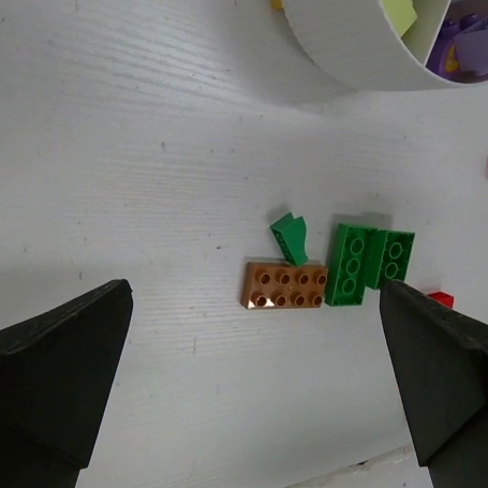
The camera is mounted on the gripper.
Viewed from the camera, which direction does the green brick @ <368, 263> move if it trades places with the orange-brown brick @ <284, 285>: left or right? left
If someone at the camera is told to take the rightmost of the two, which do they pick, the orange-brown brick @ <284, 285> or the green brick @ <368, 263>? the green brick
